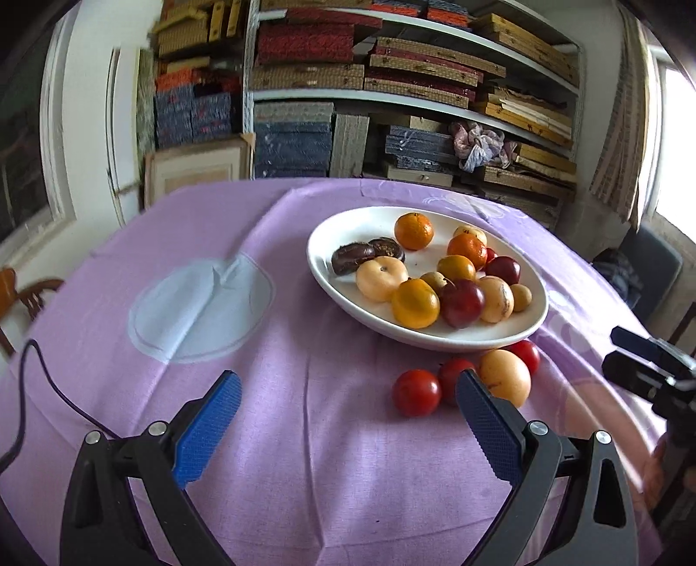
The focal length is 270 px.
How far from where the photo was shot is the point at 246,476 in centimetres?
11.8

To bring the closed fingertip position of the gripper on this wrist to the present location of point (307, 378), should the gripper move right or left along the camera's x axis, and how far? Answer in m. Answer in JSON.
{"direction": "left", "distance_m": 0.029}

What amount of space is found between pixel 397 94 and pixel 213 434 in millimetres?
1378

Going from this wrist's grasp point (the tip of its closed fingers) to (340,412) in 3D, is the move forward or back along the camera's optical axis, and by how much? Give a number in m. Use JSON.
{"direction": "forward", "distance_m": 0.029}

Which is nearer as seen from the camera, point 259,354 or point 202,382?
point 202,382

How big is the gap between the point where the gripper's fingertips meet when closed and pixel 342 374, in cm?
5.6

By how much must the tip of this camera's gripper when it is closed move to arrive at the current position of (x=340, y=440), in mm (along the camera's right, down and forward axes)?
(-5, 51, 13)

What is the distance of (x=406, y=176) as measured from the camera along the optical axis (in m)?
1.24

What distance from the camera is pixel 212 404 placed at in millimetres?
84

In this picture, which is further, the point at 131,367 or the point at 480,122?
the point at 480,122

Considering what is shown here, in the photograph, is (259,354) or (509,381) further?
(259,354)

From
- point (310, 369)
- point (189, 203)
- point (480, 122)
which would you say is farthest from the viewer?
point (480, 122)

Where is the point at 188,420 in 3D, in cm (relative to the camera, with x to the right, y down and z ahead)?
(-5.4, 4.1, 7.0)

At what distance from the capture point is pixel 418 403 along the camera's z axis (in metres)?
0.15

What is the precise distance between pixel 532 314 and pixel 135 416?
1.110 feet

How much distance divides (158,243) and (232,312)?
0.750ft

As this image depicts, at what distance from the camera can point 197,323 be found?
207 millimetres

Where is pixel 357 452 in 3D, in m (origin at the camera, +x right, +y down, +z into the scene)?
(0.005, 0.091, 0.138)

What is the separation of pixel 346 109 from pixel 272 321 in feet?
4.49

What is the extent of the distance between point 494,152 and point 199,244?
1.39m

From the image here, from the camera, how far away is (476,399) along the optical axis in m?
0.09

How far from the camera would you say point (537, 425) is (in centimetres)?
6.4

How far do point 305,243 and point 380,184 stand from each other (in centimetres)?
36.4

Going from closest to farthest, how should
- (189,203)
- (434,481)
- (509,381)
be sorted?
(434,481)
(509,381)
(189,203)

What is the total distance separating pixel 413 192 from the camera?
576mm

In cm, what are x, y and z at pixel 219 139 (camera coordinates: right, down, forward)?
(-65.9, -79.3, 106.1)

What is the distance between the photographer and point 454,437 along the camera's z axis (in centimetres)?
14.7
